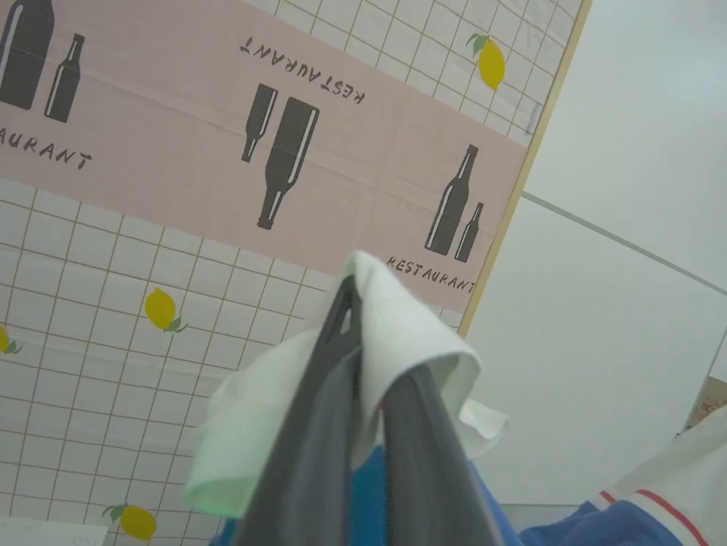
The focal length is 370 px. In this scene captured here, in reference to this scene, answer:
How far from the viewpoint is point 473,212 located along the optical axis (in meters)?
0.607

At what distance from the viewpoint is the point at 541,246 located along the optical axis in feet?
2.918

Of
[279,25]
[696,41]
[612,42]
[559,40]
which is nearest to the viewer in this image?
[279,25]

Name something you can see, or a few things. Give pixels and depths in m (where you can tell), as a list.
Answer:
- tiled wall (57, 303): 0.441 m
- garment (413, 333)

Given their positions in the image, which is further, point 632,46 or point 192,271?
point 632,46

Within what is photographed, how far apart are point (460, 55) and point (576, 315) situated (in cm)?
74.3

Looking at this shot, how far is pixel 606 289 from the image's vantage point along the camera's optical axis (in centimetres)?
99.6

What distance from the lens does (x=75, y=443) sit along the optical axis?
19.11 inches

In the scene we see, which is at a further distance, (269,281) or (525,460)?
(525,460)

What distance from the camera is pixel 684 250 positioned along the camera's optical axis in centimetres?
107.1

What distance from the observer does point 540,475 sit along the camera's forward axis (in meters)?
1.075

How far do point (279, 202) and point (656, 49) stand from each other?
40.16 inches

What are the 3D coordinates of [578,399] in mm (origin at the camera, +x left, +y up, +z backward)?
(-605, -354, -1054)

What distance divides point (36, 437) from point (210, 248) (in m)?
0.345

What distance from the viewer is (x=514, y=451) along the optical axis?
3.331ft

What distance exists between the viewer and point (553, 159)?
84.5 cm

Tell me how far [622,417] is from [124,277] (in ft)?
4.475

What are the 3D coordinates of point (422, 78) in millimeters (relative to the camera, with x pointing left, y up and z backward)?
(-86, 283, -527)
